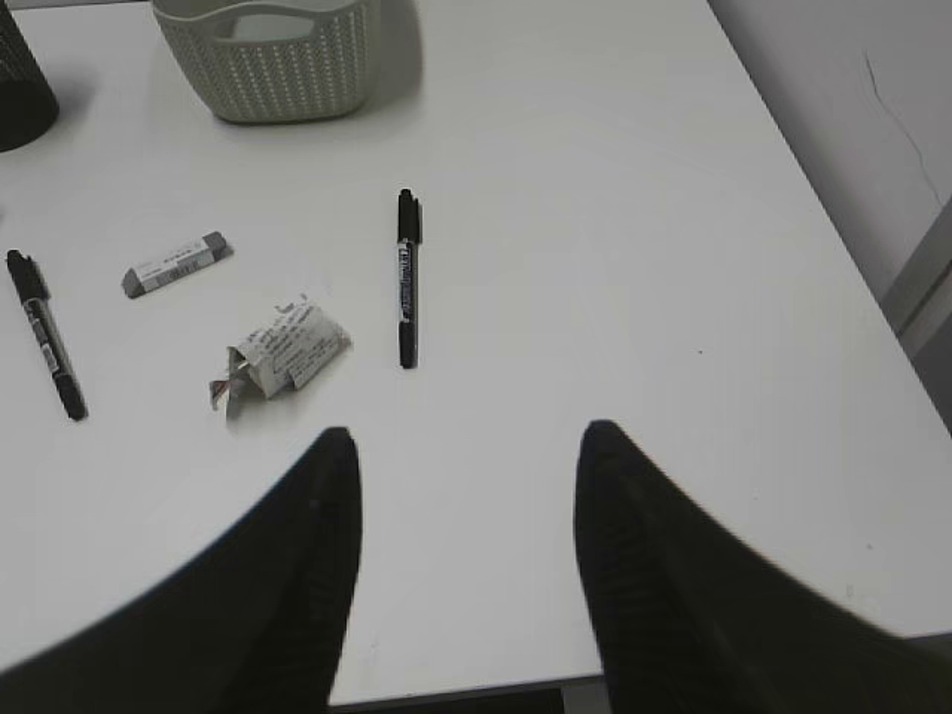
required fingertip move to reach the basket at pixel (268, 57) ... left 0.126 m, then up 0.037 m, then forward 0.419 m
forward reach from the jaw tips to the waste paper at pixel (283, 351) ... 0.240 m
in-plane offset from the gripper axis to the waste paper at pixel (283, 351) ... left 0.092 m, then down 0.092 m
